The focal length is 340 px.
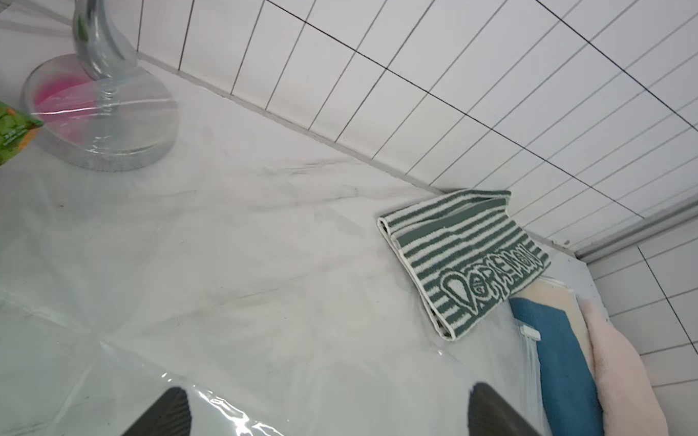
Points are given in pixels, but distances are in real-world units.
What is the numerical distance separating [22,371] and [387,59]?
492 millimetres

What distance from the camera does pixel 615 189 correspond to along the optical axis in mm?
677

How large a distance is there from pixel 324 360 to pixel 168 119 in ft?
1.022

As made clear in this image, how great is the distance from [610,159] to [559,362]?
324 millimetres

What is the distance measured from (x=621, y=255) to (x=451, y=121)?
1.760 ft

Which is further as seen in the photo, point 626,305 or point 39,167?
point 626,305

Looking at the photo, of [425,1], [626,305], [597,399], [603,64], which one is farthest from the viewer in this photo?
[626,305]

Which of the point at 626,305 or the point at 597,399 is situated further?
the point at 626,305

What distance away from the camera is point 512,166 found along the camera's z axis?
0.623 metres

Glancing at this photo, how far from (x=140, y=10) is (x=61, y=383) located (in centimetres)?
41.1

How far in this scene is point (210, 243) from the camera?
354 mm

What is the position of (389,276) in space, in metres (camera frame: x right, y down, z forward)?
(0.053, 0.073, 0.480)

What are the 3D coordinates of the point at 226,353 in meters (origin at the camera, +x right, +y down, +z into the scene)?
(-0.114, 0.117, 0.314)

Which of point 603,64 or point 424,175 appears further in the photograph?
point 424,175

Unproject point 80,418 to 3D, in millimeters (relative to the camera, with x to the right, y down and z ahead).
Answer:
(-195, 136, 236)

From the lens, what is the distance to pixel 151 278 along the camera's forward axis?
1.000 feet

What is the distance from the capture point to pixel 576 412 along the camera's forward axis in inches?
20.75

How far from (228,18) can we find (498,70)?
373 mm

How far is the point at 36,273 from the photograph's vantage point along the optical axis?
0.841 ft

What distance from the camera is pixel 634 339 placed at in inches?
29.33

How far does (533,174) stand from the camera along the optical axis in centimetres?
64.0

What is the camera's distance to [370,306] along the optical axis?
0.436m

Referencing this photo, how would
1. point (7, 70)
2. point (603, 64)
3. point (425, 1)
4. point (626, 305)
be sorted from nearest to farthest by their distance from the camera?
point (7, 70), point (425, 1), point (603, 64), point (626, 305)
